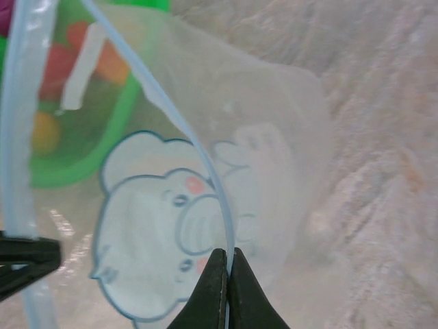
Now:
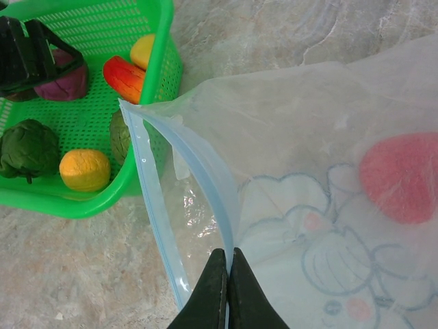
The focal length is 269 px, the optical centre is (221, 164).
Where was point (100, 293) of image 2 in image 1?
hidden
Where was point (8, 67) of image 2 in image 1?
out of view
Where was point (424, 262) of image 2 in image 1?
[311, 258]
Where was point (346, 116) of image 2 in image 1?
[284, 142]
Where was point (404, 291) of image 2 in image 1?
[295, 276]
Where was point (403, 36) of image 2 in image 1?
[334, 93]
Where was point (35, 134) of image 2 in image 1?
out of view
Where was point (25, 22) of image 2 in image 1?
out of view
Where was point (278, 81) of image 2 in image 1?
[238, 97]
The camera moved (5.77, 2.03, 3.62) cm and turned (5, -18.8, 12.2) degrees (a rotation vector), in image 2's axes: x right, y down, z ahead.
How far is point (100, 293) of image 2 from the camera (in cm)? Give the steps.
Same point in image 1: hidden, so can't triangulate
Depth by eye ≈ 31.6 cm
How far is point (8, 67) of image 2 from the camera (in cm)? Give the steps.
Same point in image 1: out of view, so can't triangulate
Depth by eye ≈ 28.3 cm
